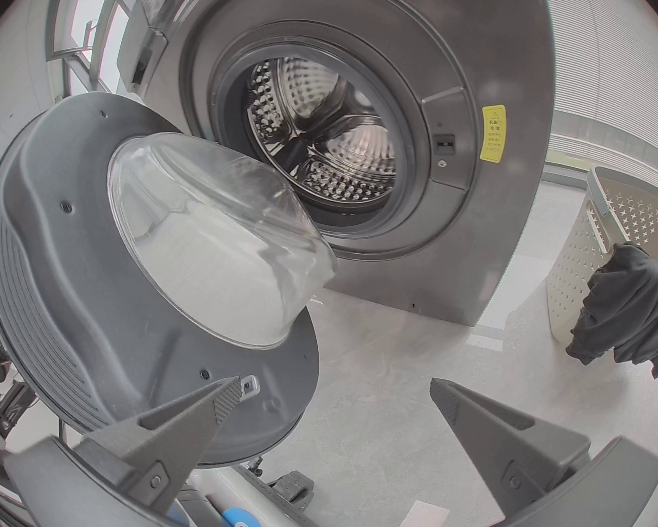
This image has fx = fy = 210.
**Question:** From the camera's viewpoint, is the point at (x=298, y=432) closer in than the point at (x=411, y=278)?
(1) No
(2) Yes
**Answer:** (1) No

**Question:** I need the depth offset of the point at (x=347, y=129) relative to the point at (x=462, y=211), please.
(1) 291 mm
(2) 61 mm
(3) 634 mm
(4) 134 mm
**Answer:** (1) 291 mm

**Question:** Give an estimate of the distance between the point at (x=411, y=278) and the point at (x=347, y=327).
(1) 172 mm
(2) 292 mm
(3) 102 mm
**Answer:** (2) 292 mm

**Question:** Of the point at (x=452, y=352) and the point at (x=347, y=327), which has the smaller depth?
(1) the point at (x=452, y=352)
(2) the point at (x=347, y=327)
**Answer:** (1) the point at (x=452, y=352)

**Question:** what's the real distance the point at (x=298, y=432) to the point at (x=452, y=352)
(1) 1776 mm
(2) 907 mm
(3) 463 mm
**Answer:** (3) 463 mm

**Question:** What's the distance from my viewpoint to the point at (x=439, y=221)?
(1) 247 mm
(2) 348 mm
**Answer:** (1) 247 mm

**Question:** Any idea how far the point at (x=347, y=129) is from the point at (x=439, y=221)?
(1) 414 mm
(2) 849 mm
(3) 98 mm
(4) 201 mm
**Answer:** (1) 414 mm

